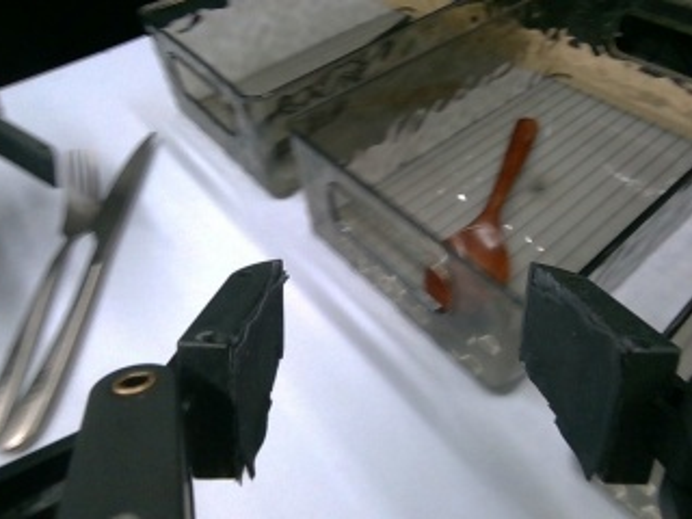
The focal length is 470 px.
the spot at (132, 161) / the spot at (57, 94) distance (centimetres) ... 14
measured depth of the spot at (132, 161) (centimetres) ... 34
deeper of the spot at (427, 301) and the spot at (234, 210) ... spot at (234, 210)
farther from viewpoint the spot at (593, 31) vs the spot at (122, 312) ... spot at (593, 31)
